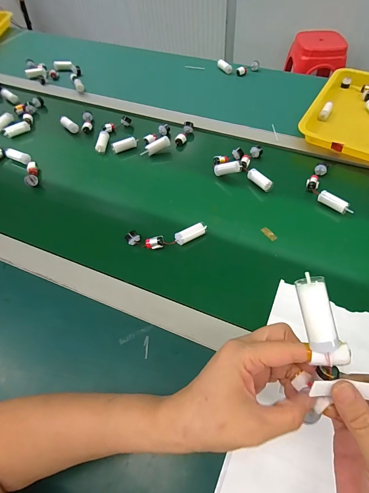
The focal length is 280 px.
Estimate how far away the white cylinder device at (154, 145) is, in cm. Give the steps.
Opposite edges: (140, 155), (169, 139)
Physical size ~ 7.1 cm
Size in pixels = sqrt((169 - 140)**2 + (155 - 139)**2) = 33 px
Depth = focal length * physical size / size in pixels = 280 * 7.1 / 33 = 60.2 cm
